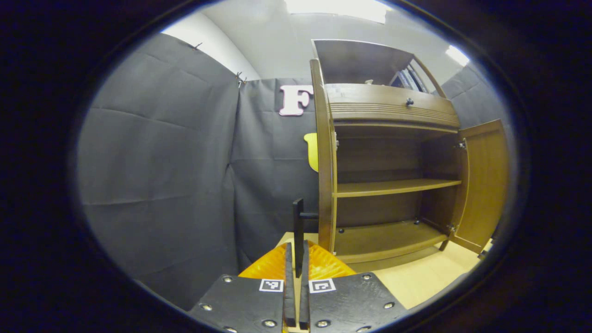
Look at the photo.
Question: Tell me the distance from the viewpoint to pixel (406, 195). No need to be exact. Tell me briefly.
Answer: 68 centimeters, roughly.

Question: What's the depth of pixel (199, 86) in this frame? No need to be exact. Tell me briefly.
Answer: Somewhere near 70 centimeters.

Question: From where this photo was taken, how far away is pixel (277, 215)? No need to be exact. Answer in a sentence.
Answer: Pixel (277, 215) sits about 99 centimeters away.

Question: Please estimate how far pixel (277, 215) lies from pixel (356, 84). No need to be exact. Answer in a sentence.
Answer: My estimate is 97 centimeters.

